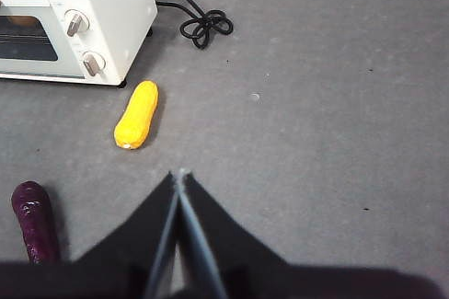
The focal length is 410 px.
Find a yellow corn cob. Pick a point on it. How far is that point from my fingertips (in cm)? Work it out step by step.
Where the fingertips would meet: pixel (181, 182), depth ~ 13.4 cm
Yellow corn cob: pixel (131, 132), depth ~ 58.6 cm
Forward = object depth - fingertip depth = 58.6 - 13.4 = 45.2 cm
Right of the fingertips ~ -7.2 cm
Down from the fingertips ~ 1.6 cm
Distance = sqrt(forward**2 + right**2 + down**2) = sqrt(45.2**2 + (-7.2)**2 + 1.6**2) = 45.8 cm
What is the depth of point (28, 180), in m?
0.600
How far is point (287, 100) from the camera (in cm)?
62.9
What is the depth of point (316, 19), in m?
0.756
